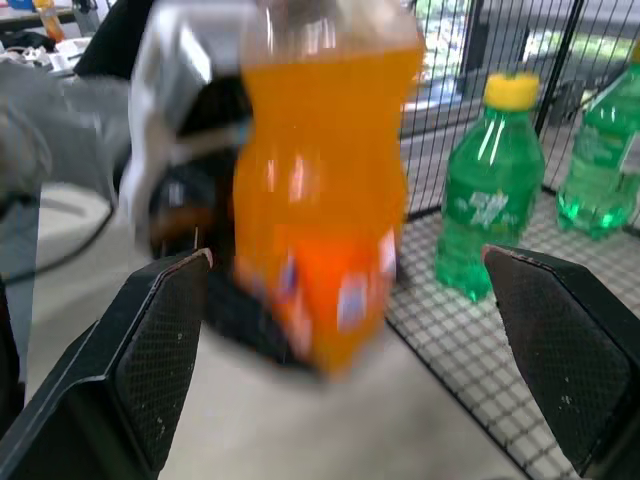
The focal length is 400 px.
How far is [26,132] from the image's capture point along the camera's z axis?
0.205 m

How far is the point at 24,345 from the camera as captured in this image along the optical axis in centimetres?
28.3

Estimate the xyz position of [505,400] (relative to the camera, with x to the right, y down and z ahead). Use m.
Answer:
(0.113, 0.096, 0.232)

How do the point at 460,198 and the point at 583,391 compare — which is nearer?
the point at 583,391

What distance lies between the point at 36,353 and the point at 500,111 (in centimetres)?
35.0

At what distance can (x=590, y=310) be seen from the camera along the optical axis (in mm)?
65

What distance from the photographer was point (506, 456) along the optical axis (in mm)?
205

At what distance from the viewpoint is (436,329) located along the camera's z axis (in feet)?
0.926

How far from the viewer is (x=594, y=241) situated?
14.10 inches

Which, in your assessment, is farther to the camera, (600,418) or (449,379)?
(449,379)

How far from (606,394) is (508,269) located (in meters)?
0.035

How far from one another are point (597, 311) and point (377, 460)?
17.8cm

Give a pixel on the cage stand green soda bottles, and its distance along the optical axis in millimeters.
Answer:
(490, 190), 251 millimeters

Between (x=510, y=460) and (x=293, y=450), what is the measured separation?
0.375ft

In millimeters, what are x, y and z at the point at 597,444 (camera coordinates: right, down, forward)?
(45, 33, 63)

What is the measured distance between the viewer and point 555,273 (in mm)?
75

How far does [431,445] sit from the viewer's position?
21.2 cm

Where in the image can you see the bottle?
(320, 210)

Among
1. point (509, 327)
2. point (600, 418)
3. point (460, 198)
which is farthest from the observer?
point (460, 198)
